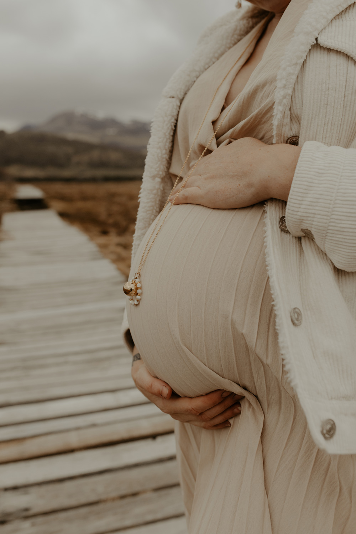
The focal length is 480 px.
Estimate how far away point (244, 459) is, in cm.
64.6
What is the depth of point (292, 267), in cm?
59.6
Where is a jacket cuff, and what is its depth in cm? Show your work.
Location: (314, 190)
Edges: (304, 235), (324, 145)
Size in pixels = sqrt((324 - 304)^2 + (235 - 145)^2) = 92 px
Physical size: about 10.9 cm
Distance from the camera = focal length * physical size / size in pixels = 480 * 10.9 / 92 = 56.9 cm
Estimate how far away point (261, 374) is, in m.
0.633
